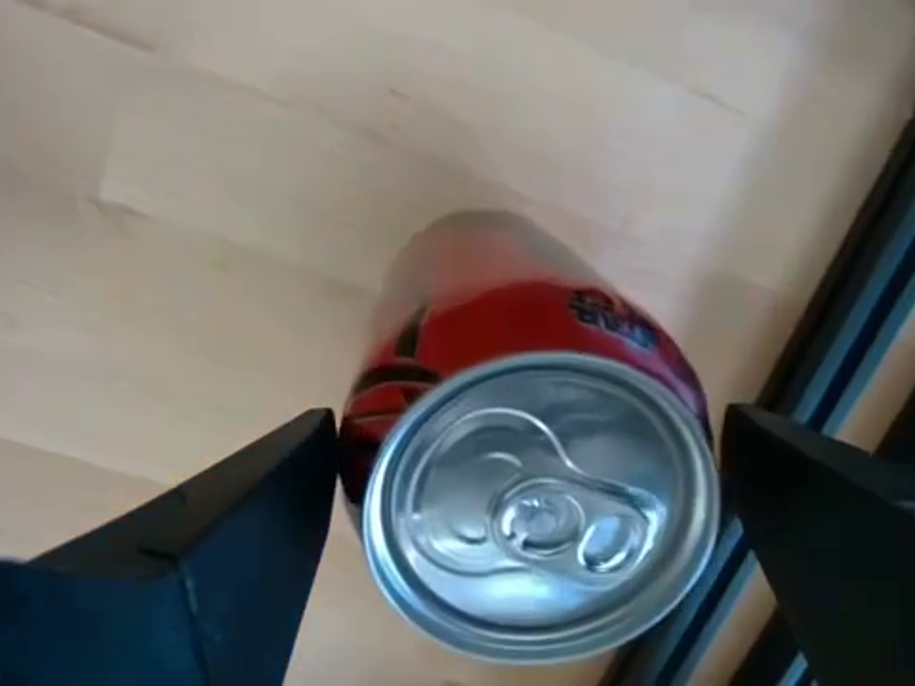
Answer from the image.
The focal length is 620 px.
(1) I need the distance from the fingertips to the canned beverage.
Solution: Around 0.6 inches.
